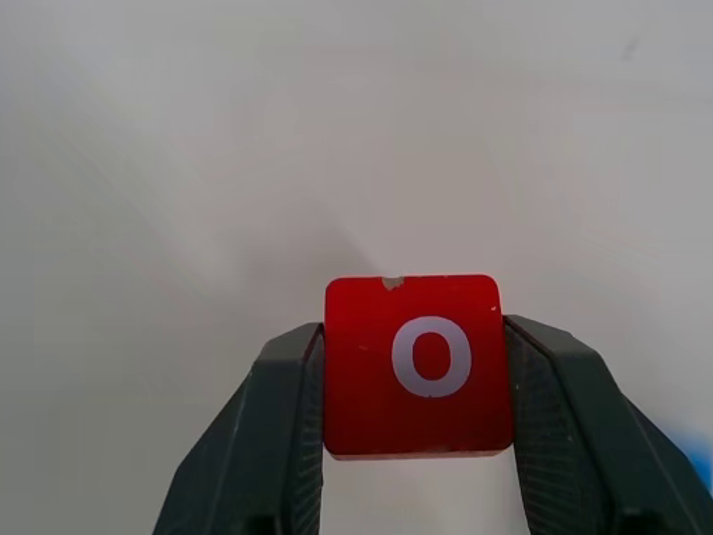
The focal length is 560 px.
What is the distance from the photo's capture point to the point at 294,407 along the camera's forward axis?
0.067 metres

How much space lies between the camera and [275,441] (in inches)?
2.51

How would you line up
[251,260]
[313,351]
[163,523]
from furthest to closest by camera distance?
[251,260] > [313,351] > [163,523]

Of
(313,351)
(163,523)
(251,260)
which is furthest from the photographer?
(251,260)

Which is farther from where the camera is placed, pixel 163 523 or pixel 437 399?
pixel 437 399

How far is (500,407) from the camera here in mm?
89

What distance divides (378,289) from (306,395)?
1.21 inches

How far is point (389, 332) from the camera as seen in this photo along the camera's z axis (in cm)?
9.4

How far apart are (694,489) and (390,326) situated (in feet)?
0.166

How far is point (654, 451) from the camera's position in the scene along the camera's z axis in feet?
0.197

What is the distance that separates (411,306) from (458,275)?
0.010 metres

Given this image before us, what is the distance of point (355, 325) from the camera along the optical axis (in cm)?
9.6

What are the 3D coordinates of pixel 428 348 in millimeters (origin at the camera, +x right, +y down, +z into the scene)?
(12, 14, 92)

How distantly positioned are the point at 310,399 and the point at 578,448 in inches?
1.38

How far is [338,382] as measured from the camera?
92 mm

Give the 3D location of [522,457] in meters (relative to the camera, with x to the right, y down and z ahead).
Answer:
(0.026, 0.030, 0.084)

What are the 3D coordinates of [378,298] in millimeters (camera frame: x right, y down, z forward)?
(4, 5, 97)

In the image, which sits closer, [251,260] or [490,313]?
[490,313]

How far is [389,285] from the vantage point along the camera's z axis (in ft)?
0.322

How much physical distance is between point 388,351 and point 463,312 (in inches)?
0.58

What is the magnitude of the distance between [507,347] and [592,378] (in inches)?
0.91

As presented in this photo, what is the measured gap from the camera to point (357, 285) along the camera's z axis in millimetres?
99
